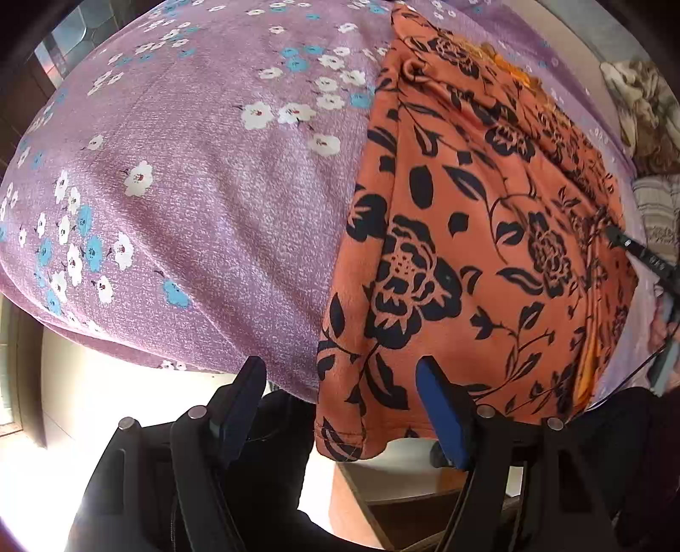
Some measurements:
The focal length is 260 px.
whether the point at (x=449, y=114) is farther from the viewer than the point at (x=400, y=302)
Answer yes or no. Answer: Yes.
whether the point at (x=396, y=252) is farther from the viewer than the point at (x=327, y=78)
Answer yes or no. Answer: No.
the depth at the point at (x=292, y=206)? Answer: 12.9 cm.
Find the distance between the point at (x=366, y=118) and the camera. Answer: 14.9 cm.
How far does the point at (x=201, y=93) lie from the point of view of this shot? Answer: 12.9 cm.
Calculate the distance from the point at (x=327, y=78) to the point at (x=201, y=93). Answer: 9.6 cm.
